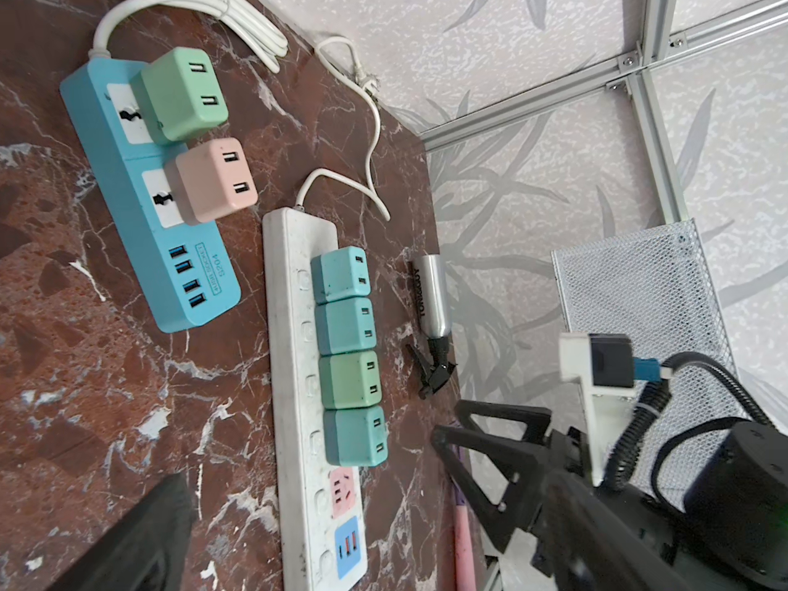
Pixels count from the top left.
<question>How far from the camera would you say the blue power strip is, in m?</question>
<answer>0.264m</answer>
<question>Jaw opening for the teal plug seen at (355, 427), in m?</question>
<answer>0.051m</answer>
